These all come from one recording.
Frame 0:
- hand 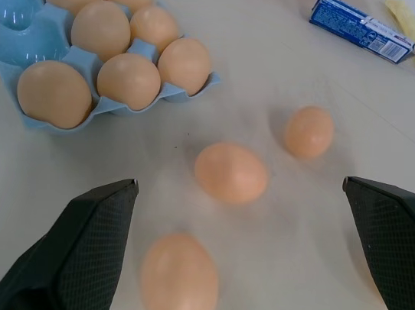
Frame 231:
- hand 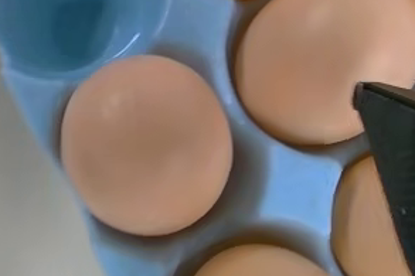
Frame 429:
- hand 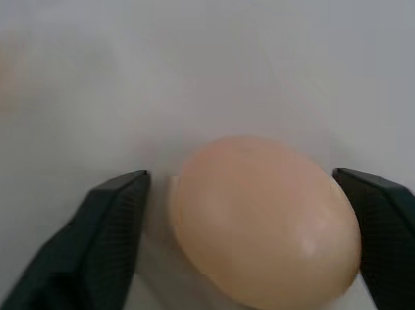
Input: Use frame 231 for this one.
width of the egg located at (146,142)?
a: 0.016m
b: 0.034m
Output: b: 0.034m
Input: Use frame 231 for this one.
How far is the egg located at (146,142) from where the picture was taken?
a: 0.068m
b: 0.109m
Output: b: 0.109m
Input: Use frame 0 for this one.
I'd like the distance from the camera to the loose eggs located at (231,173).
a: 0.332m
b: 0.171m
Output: b: 0.171m
